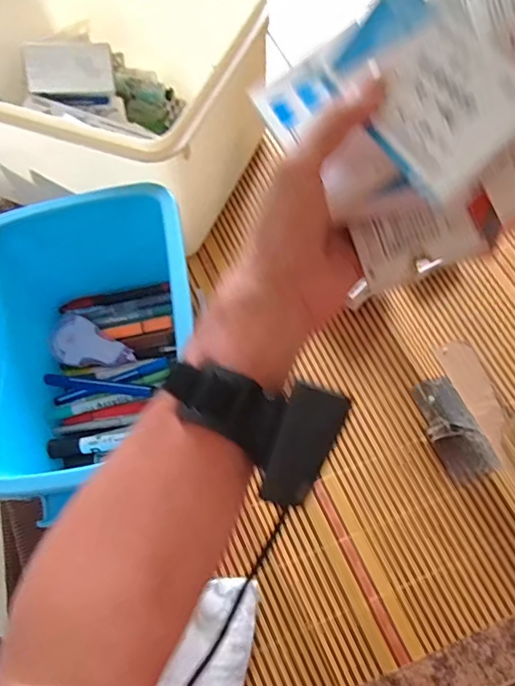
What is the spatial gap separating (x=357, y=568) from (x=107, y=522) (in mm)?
308

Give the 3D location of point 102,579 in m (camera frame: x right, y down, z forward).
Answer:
(-0.075, 0.114, 0.244)

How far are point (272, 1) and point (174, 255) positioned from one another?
0.68 metres

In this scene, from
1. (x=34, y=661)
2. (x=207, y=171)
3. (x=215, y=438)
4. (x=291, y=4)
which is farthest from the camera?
(x=291, y=4)

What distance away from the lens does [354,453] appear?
21.09 inches

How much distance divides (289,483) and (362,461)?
0.879 feet

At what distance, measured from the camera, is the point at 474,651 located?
0.46m

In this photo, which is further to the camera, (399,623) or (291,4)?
(291,4)

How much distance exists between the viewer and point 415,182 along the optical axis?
297 mm

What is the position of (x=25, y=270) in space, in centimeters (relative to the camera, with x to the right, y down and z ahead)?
(-23.8, -7.4, 53.5)

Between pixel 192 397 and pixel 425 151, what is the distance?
0.18m

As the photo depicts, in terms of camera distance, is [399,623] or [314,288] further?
[399,623]

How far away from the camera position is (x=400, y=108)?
0.995 feet

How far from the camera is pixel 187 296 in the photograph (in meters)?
0.43

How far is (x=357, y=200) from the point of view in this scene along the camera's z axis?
0.37 m

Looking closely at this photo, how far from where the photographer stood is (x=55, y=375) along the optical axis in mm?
555

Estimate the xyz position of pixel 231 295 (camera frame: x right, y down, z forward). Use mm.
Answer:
(-15, -27, 306)

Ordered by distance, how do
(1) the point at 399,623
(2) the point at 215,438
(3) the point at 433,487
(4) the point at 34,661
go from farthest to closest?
(3) the point at 433,487
(1) the point at 399,623
(2) the point at 215,438
(4) the point at 34,661

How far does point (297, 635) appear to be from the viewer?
1.483ft

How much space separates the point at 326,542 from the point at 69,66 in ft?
2.05

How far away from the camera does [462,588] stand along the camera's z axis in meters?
0.48

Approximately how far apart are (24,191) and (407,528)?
23.08 inches

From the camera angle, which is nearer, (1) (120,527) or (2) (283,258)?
(1) (120,527)
